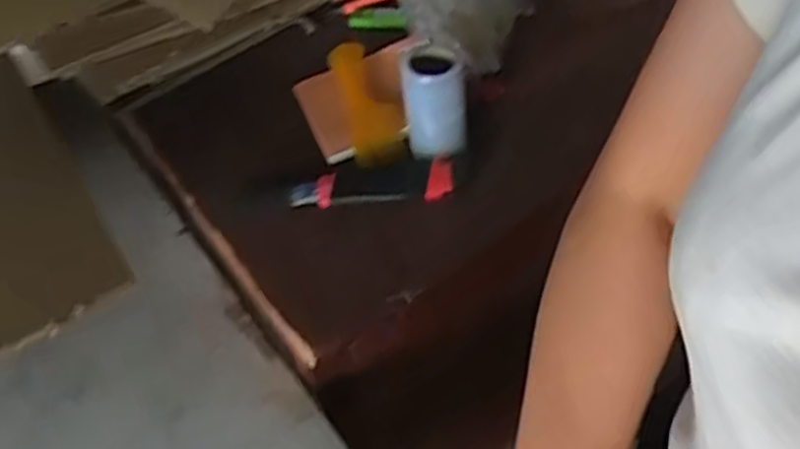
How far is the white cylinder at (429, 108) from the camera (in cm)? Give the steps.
Edges: (429, 44), (438, 157)
True size ≈ 9.6 cm
Apparent size = √((438 − 429)² + (157 − 44)²) = 113 px
Focal length ≈ 770 px
Depth = focal length × true size ÷ apparent size = 770 × 9.6 ÷ 113 = 65.4 cm
